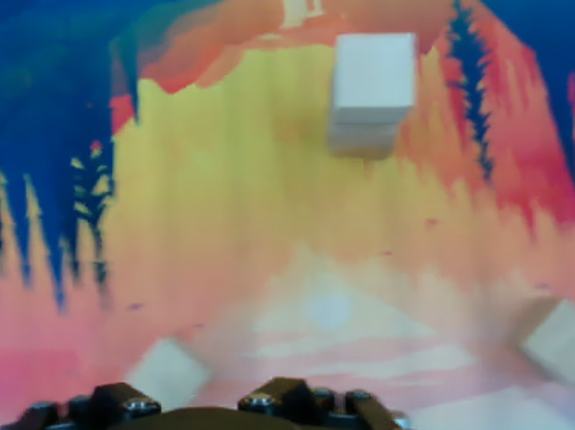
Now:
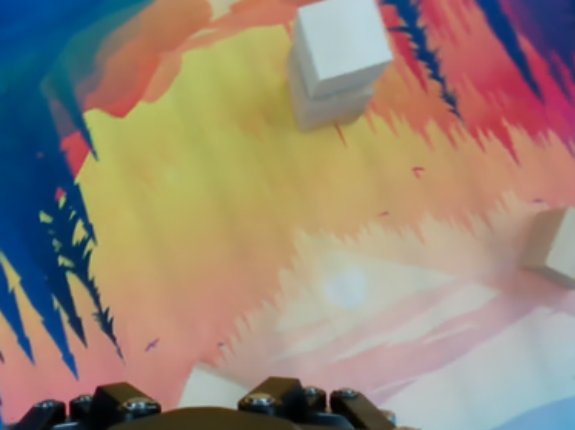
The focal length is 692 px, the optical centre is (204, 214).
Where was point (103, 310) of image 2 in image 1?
[102, 262]
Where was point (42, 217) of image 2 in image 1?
[73, 162]
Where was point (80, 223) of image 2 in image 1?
[105, 177]
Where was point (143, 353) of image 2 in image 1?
[126, 312]
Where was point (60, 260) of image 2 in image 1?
[77, 205]
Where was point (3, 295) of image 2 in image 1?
[20, 221]
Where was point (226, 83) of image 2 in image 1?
[277, 89]
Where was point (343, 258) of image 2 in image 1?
[335, 284]
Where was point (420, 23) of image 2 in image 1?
[480, 85]
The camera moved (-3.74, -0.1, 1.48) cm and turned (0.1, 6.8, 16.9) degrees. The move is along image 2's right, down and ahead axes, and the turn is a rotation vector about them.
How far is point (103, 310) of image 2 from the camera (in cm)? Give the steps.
Same point in image 1: (102, 262)
Lens distortion: small
With the camera's turn undone = (102, 262) rotated by (-0.1, -6.8, -16.9) degrees = (37, 305)
Shift in x = 37 - 103 = -66 px
Pixels from centre = 37 - 204 = -167 px
Depth = (focal length × move right - pixels from centre × move ahead) / shift = (692 × (-3.74) - (-167) × 1.48) / (-66) = (-2588.08 - (-247.16)) / (-66) = -2340.92 / (-66) = 35.5 cm
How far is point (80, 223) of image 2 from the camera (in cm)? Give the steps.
Same point in image 1: (105, 177)
Lens distortion: small
With the camera's turn undone = (105, 177) rotated by (-0.1, -6.8, -16.9) degrees = (14, 221)
Shift in x = 14 - 80 = -66 px
Pixels from centre = 14 - 204 = -190 px
Depth = (focal length × move right - pixels from centre × move ahead) / shift = (692 × (-3.74) - (-190) × 1.48) / (-66) = (-2588.08 - (-281.2)) / (-66) = -2306.88 / (-66) = 35.0 cm
